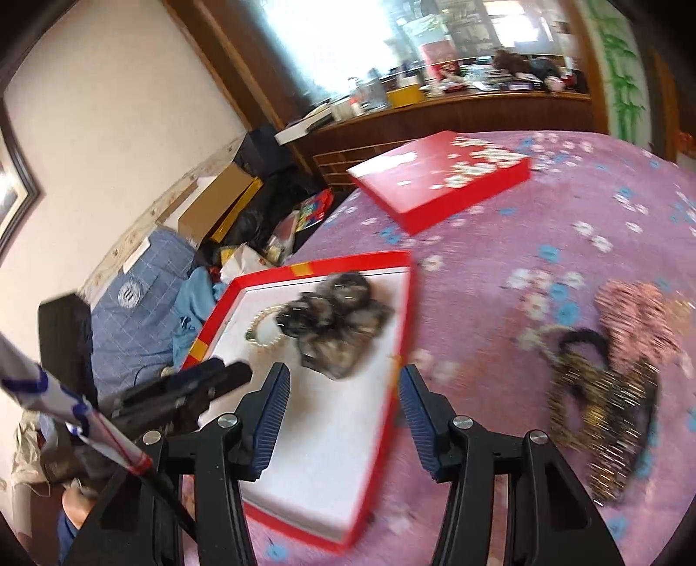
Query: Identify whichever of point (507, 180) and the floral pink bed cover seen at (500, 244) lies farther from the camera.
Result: Point (507, 180).
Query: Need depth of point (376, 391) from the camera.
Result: About 20.3 cm.
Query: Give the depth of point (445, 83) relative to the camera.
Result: About 56.4 cm.
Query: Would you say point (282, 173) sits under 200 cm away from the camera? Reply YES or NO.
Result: YES.
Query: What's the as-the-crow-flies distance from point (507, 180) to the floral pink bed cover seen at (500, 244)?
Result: About 13.1 cm.
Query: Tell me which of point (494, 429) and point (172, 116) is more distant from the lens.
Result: Point (172, 116).
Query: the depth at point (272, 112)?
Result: About 97.0 cm.
